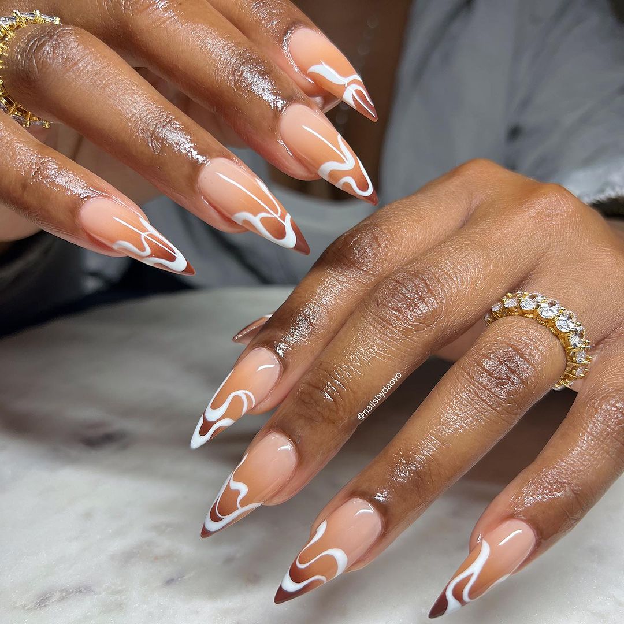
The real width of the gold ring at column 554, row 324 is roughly 2.0cm.
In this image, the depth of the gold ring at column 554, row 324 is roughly 17.6cm.
